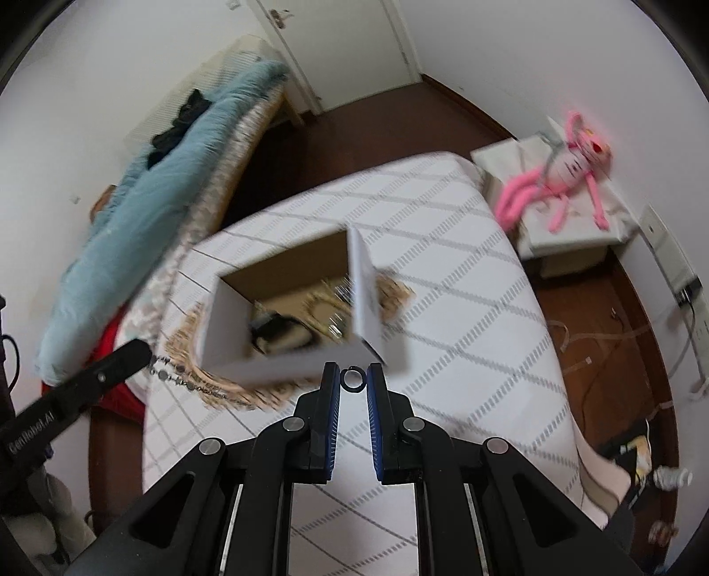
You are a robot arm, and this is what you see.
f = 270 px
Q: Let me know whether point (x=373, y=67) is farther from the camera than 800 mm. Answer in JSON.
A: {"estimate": true}
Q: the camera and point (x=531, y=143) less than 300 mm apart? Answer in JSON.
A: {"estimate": false}
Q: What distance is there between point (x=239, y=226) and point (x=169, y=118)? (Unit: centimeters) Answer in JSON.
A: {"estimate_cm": 204.8}
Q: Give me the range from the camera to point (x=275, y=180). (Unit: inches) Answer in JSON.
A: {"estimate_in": 57.5}
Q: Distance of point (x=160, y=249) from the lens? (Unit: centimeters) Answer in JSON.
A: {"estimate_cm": 52.2}
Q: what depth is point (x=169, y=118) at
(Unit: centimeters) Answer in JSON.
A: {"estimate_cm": 143.4}
